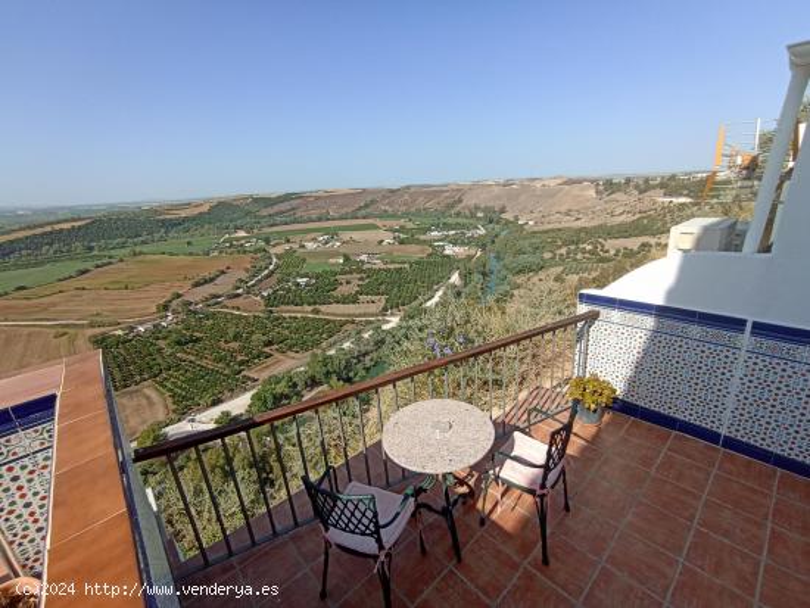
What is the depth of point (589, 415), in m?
3.271
